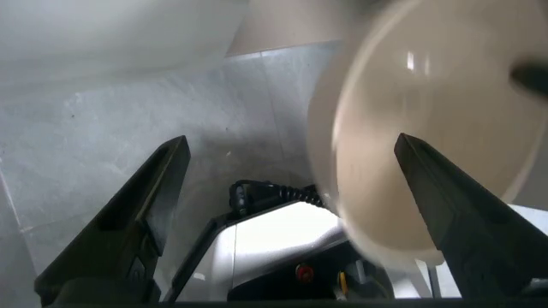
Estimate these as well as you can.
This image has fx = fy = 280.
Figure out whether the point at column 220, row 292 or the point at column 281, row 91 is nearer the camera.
the point at column 220, row 292
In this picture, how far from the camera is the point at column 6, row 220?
approximately 50.5 cm
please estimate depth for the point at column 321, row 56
approximately 68.6 cm
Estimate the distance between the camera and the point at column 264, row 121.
approximately 65.3 cm
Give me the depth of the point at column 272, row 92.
approximately 65.2 cm
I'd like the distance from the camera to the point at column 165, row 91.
approximately 57.8 cm
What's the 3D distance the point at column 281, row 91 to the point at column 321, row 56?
approximately 14.0 cm
